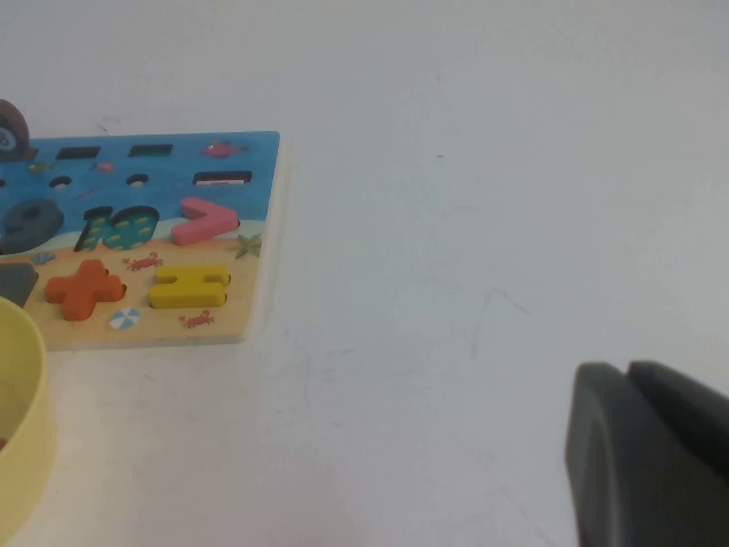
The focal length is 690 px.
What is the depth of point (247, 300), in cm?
32.5
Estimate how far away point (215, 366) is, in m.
0.30
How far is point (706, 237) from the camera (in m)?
0.35
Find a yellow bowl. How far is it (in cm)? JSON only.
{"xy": [18, 432], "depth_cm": 21.9}
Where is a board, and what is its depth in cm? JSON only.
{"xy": [252, 158], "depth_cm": 41.9}
